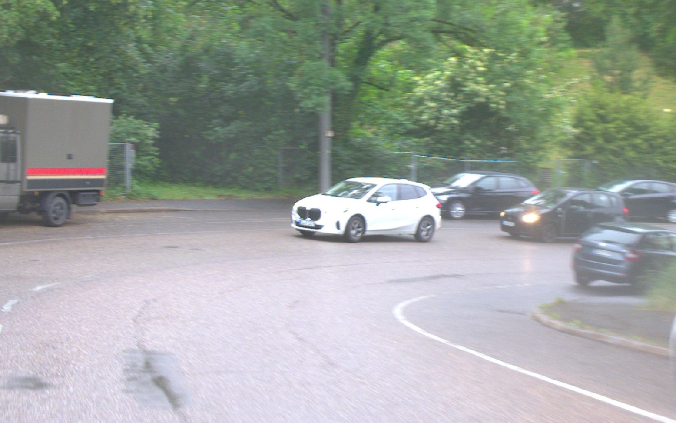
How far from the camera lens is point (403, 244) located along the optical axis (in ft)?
114

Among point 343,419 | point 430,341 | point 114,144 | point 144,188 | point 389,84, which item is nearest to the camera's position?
point 343,419

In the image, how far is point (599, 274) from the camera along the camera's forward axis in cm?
3165

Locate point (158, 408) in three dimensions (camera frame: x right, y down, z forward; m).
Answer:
(-1.20, 1.31, 9.95)

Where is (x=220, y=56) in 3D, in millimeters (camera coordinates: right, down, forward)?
(-4060, -5290, 51147)

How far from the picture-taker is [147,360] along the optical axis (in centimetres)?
1283

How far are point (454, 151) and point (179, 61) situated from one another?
10.8m

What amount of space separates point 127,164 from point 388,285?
2084 centimetres

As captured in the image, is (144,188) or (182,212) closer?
(182,212)

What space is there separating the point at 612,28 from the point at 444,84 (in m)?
21.5

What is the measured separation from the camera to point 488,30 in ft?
157

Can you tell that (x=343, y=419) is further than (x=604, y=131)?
No

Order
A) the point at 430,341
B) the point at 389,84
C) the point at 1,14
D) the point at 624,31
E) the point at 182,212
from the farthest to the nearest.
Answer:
the point at 624,31 > the point at 389,84 > the point at 182,212 > the point at 1,14 > the point at 430,341

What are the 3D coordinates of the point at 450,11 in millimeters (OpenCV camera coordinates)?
(3610, -6355, 47646)

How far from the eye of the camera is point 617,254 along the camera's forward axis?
3117 cm

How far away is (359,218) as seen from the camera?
121 ft

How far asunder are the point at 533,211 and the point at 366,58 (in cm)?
889

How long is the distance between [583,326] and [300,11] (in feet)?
106

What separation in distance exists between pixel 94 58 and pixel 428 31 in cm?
1008

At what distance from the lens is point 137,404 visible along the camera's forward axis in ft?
33.6

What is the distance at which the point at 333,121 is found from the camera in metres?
49.1

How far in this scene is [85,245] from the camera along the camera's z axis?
94.8 feet

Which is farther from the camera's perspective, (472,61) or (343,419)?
(472,61)
